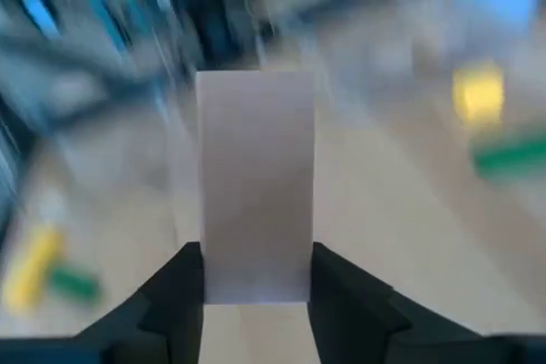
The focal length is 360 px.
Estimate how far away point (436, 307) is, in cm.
24.7
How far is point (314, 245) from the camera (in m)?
0.101
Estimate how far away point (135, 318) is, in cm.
6.2
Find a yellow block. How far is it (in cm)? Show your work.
Location: (43, 251)
Edge pixels: (12, 311), (52, 227)
Span in pixels = √((52 - 12)² + (311 - 227)²) = 93 px
Actual span ≈ 10.3 cm
Distance from the camera = focal length · actual span / span in pixels = 360 · 10.3 / 93 = 39.9 cm
